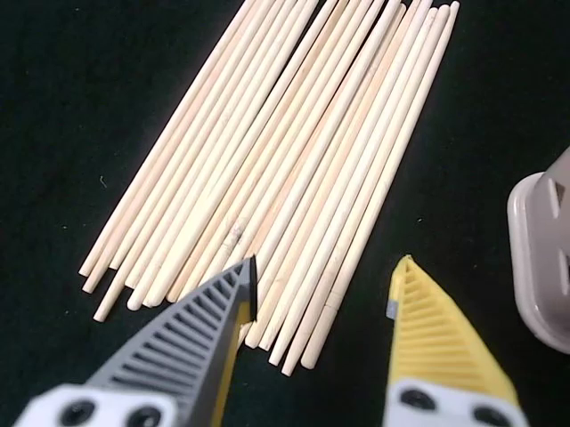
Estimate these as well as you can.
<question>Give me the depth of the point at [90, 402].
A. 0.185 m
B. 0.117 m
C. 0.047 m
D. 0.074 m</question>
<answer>D. 0.074 m</answer>
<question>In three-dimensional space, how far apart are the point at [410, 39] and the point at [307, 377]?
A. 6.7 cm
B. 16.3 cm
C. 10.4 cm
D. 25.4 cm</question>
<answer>B. 16.3 cm</answer>
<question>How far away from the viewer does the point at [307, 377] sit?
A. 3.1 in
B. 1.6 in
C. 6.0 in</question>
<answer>C. 6.0 in</answer>
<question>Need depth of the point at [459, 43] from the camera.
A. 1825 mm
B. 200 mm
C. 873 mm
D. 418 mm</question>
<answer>B. 200 mm</answer>
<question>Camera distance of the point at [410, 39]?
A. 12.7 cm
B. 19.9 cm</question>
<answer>B. 19.9 cm</answer>
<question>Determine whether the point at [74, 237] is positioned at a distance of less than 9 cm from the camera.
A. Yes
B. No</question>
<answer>B. No</answer>
